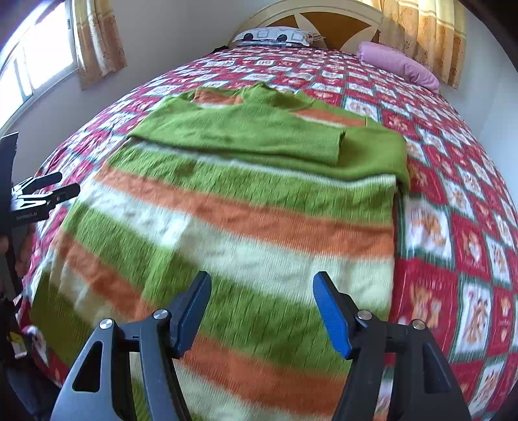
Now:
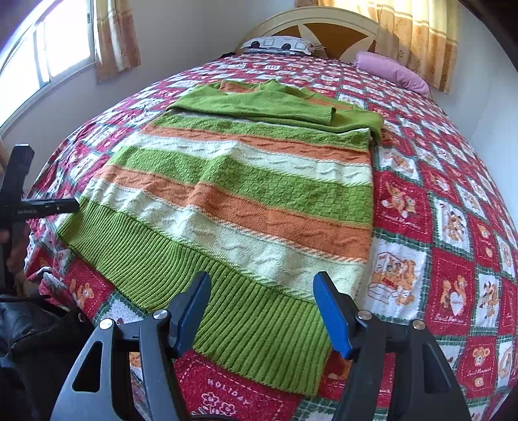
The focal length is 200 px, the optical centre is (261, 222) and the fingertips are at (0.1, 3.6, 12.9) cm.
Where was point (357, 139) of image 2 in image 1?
[378, 200]
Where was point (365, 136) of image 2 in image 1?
[389, 190]
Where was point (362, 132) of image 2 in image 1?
[385, 185]
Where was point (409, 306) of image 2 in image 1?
out of view
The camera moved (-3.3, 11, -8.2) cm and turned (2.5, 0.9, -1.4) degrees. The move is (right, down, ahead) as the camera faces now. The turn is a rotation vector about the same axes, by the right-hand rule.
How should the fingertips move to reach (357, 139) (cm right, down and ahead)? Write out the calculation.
In image 1: (378, 200)
Lens distortion: too large to triangulate
Depth by eye ~ 24.9 cm
Right of the camera ~ 14.1 cm
Down from the camera ~ -12.3 cm
From the fingertips = (right, down, depth) - fingertips = (14.1, -12.3, 24.9) - (0.1, 3.6, 12.9) = (14.0, -15.9, 12.0) cm
Is that point where the fingertips would close? no
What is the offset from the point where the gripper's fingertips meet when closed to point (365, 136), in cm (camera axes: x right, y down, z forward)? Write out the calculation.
In image 1: (389, 190)
Lens distortion: too large to triangulate
Depth by eye ~ 24.9 cm
Right of the camera ~ 15.6 cm
Down from the camera ~ -12.9 cm
From the fingertips = (right, down, depth) - fingertips = (15.6, -12.9, 24.9) - (0.1, 3.6, 12.9) = (15.5, -16.5, 12.0) cm
Is that point where the fingertips would close? no
